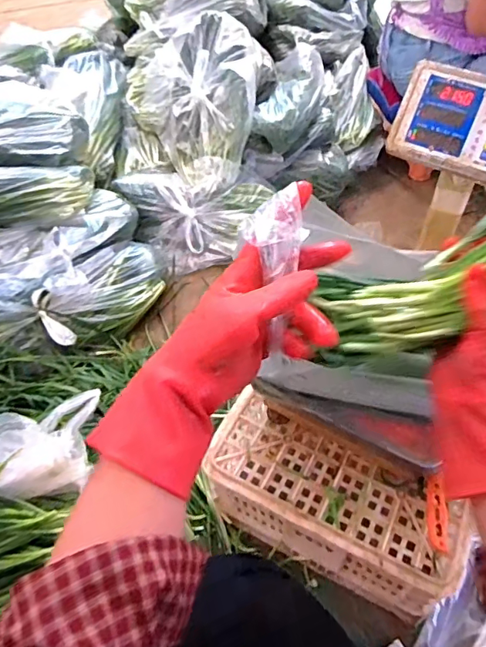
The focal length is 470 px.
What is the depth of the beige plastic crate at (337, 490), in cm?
72.4
